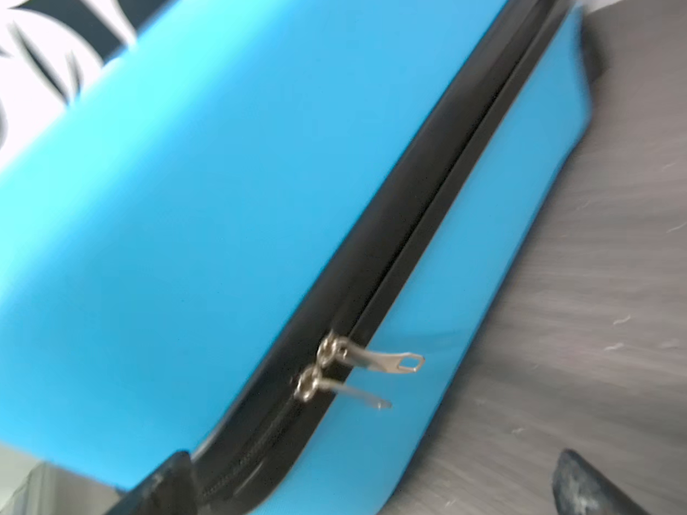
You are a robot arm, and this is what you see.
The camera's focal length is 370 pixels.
Please tell me the depth of the spot at (x=27, y=386) as seen from the camera. In mm, please.

100 mm

depth of the spot at (x=554, y=152)
In mm, please.

230 mm

Estimate the real-world distance between the spot at (x=390, y=122) and the spot at (x=600, y=333). In mm, please.

145 mm

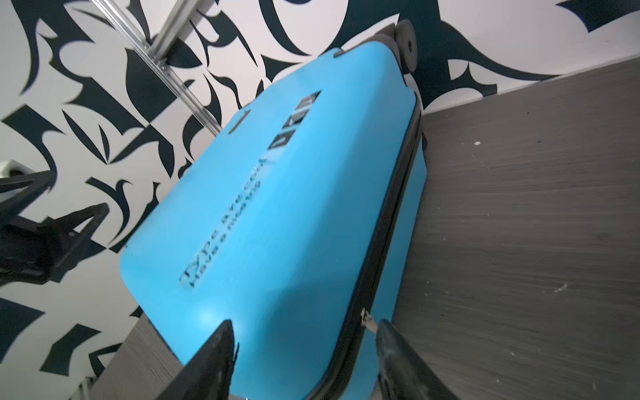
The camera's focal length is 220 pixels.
Please tell me the depth of the spot at (x=245, y=206) as seen from the camera. In mm, please.

166 mm

depth of the spot at (x=451, y=31)
In mm, please.

370 mm

Estimate the real-world distance between the spot at (x=523, y=273) and the spot at (x=245, y=206). In mm, please.

271 mm

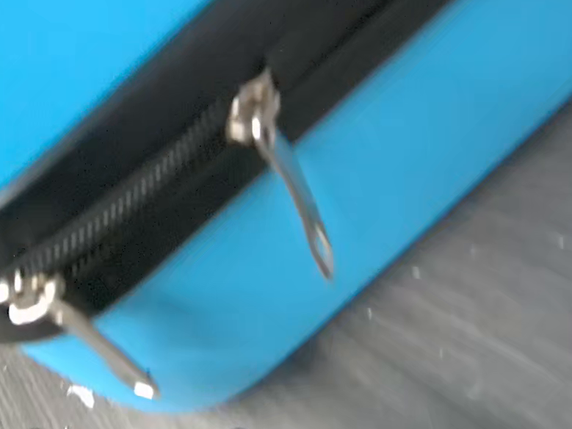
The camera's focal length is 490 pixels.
Please tell me the depth of the spot at (x=505, y=195) as seen from the camera. In mm, please.

185 mm

depth of the spot at (x=321, y=311)
In mm, please.

167 mm

Estimate the real-world distance between the spot at (x=357, y=53) and the spot at (x=9, y=33). In mm, please.

68 mm

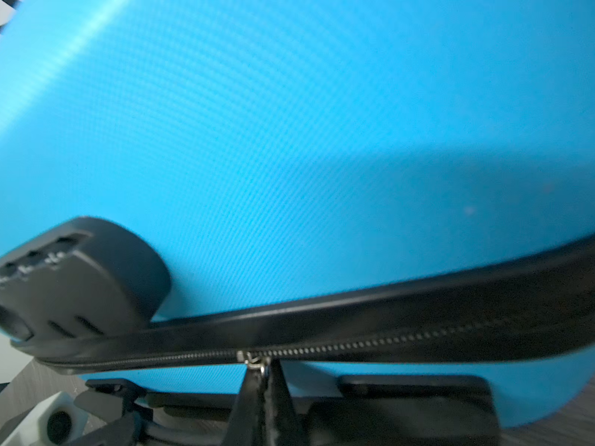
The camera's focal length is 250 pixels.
Please tell me the depth of the spot at (x=93, y=253) as seen from the camera. In mm, please.

57 mm

depth of the spot at (x=233, y=144)
In mm, please.

48 mm

Estimate the real-world distance between the spot at (x=105, y=225) and the spot at (x=432, y=106). In mm, please.

78 mm

